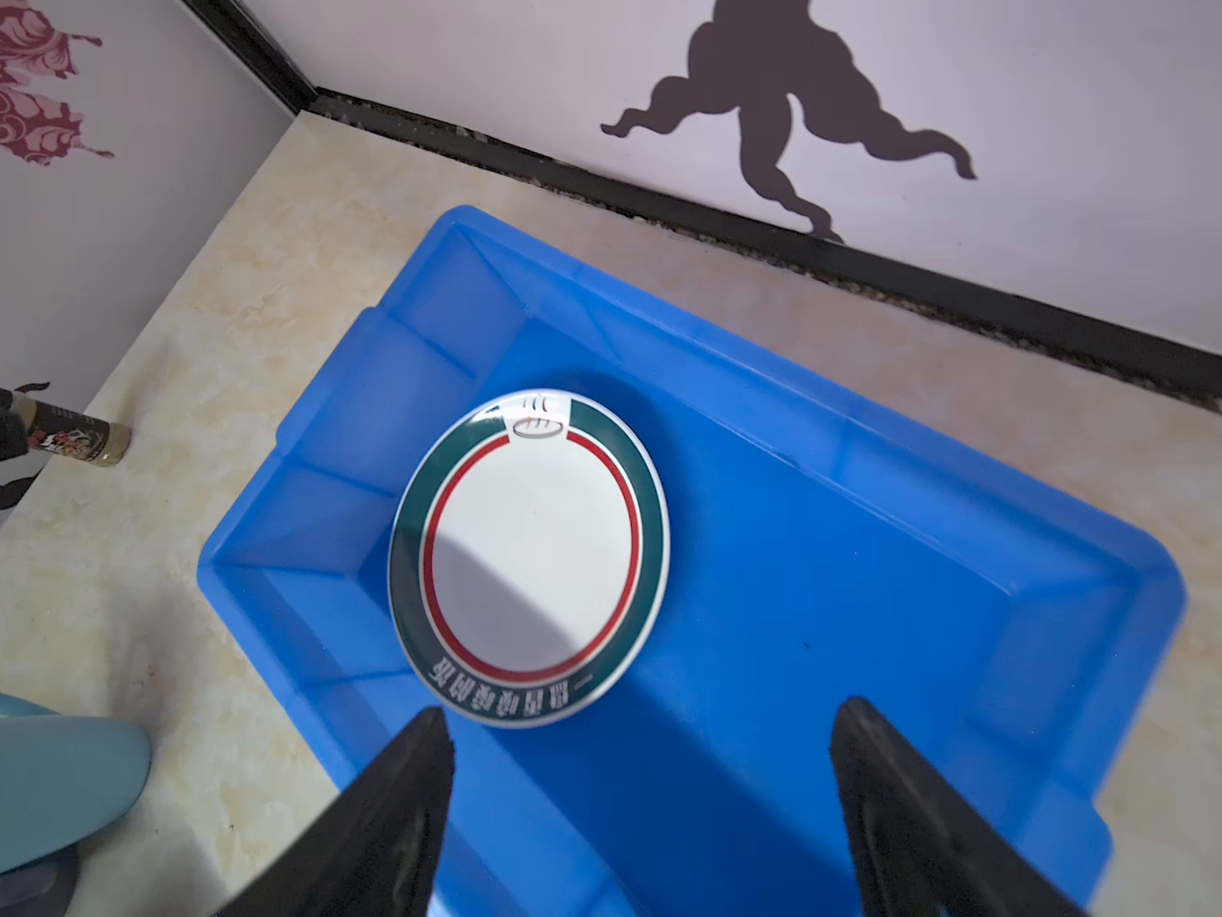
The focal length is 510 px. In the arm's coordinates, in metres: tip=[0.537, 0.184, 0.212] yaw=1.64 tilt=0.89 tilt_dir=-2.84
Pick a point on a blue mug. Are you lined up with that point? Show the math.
Blue mug: pixel (38, 778)
Going straight down, the gripper lands at: (738, 684)
Error right in the image ≈ -0.415 m
Error up in the image ≈ -0.048 m
Image right, in the arm's axes = (cos(yaw), sin(yaw)) = (cos(1.64), sin(1.64)) = (-0.069, 0.998)
Image up, in the arm's axes = (-sin(yaw), cos(yaw)) = (-0.998, -0.069)
Move = error right × image right + error up × image up = -0.415 × (-0.069, 0.998) + (-0.048) × (-0.998, -0.069) = (0.077, -0.411) m
Goal = tip + move = (0.537, 0.184) + (0.077, -0.411) = (0.614, -0.227) m
Length of the move = √(0.077² + (-0.411)²) = 0.418 m
Lined up (within 0.02 m)? 0.418 ≥ 0.02, so no
